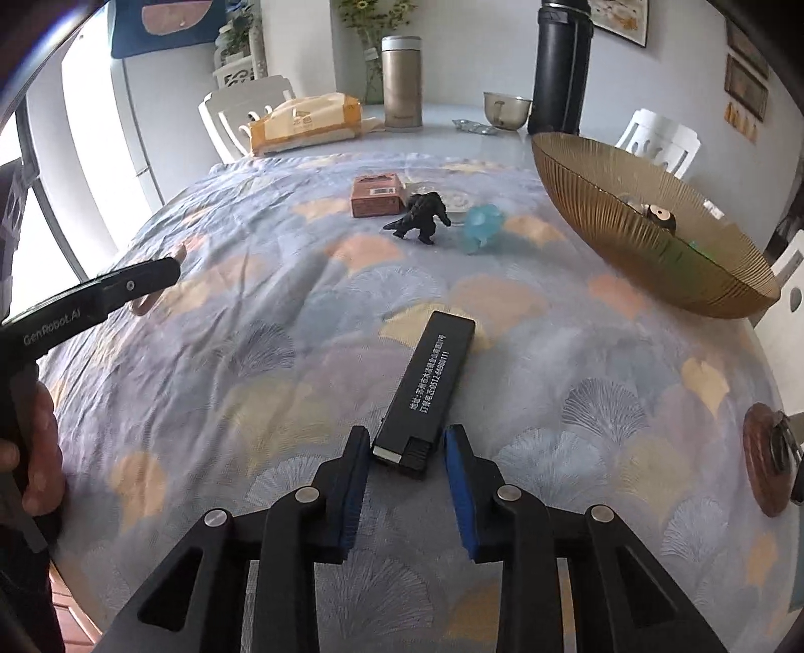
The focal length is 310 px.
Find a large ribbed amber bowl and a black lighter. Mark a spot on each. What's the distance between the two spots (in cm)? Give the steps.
Large ribbed amber bowl: pixel (603, 211), depth ≈ 13.9 cm
Black lighter: pixel (427, 392), depth ≈ 12.8 cm
Difference in the image plane ≈ 14.5 cm
Depth difference = 13.9 − 12.8 = 1.1 cm
Distance = √(difference in the image plane² + depth difference²) = √(14.5² + 1.1²) = 14.5 cm
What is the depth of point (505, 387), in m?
0.141
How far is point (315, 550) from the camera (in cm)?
6.4
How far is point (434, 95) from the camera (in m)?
0.743
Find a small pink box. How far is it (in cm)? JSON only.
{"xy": [377, 196], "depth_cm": 22.6}
